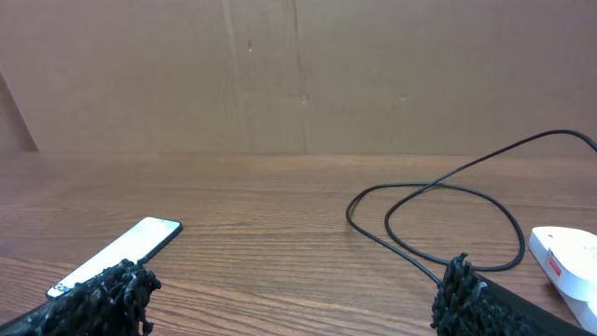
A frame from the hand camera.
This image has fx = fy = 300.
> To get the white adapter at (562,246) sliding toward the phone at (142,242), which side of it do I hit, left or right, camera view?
right
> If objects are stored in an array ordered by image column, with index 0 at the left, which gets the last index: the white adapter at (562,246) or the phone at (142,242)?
the white adapter
